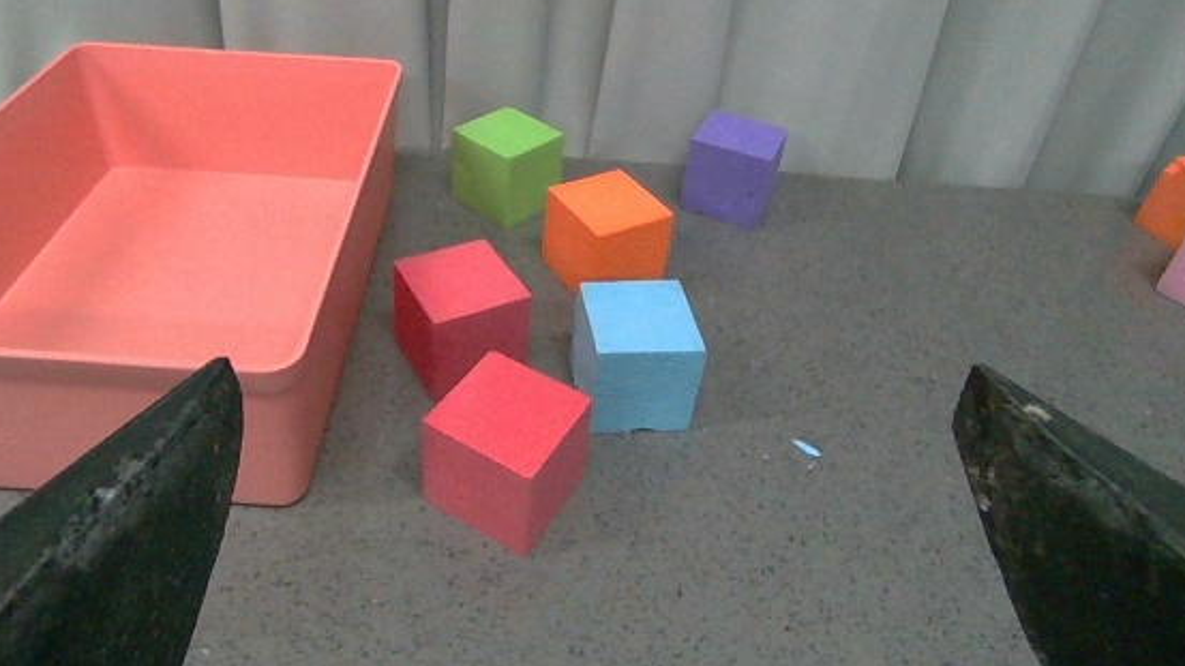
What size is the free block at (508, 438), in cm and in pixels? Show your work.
Real size ≈ 7.9 cm
Edges: (461, 518), (545, 376)
Size in pixels = √((545 − 461)² + (518 − 376)²) = 165 px
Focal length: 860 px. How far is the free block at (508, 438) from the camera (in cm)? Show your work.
Distance from the camera = focal length × real size / size in pixels = 860 × 7.9 / 165 = 41.2 cm
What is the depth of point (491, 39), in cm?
66.8
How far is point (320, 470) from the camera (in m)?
0.441
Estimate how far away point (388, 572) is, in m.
0.395
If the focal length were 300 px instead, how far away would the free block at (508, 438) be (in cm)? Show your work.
Distance from the camera = focal length × real size / size in pixels = 300 × 7.9 / 165 = 14.4 cm
